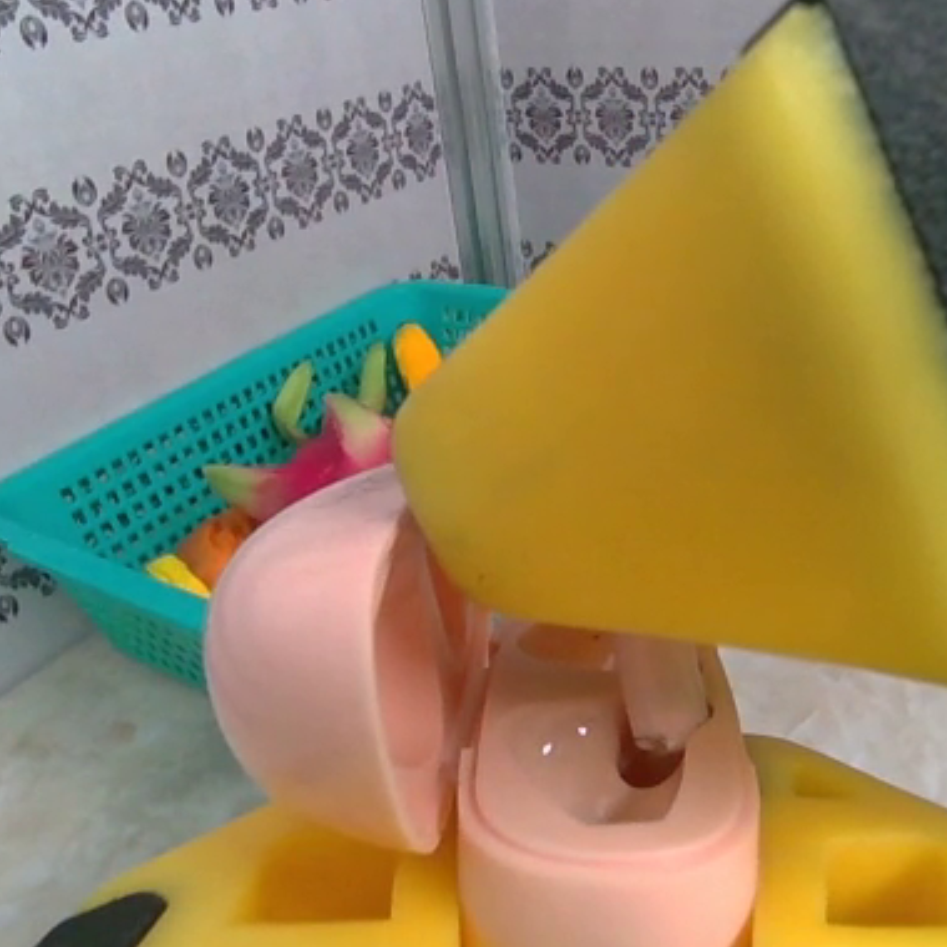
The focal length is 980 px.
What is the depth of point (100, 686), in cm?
51.3
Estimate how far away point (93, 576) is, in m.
0.418
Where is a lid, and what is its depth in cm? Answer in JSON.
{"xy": [342, 641], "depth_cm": 5.9}
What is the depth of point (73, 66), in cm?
49.5
